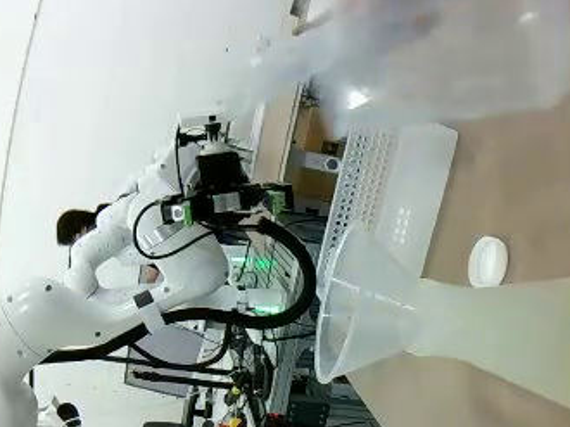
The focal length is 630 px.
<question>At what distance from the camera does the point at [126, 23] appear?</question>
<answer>455 cm</answer>
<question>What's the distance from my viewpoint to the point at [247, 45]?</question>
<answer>478 cm</answer>
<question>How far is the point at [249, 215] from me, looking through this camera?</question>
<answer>77 cm</answer>
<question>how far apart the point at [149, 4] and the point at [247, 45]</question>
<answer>83 cm</answer>
